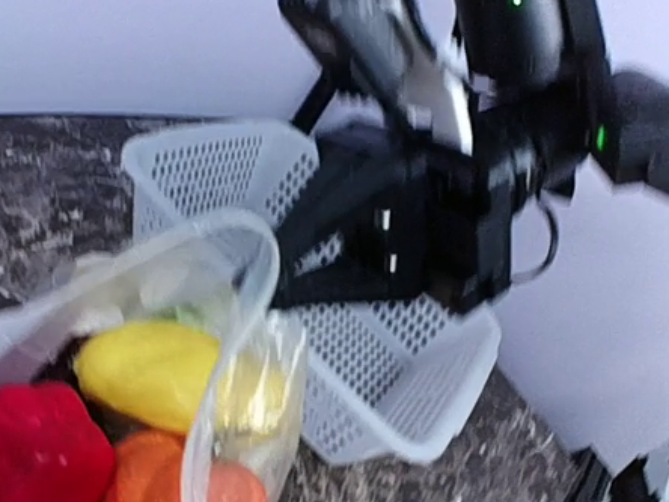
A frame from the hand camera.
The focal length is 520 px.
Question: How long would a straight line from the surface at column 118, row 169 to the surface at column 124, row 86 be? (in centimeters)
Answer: 15.3 centimeters

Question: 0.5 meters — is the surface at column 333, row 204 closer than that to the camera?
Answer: Yes

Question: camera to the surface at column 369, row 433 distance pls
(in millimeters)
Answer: 345 millimeters

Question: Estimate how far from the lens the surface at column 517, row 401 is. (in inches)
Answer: 25.6 inches

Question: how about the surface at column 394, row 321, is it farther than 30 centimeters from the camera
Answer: Yes

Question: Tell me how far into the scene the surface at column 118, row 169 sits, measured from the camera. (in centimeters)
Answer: 53.2 centimeters

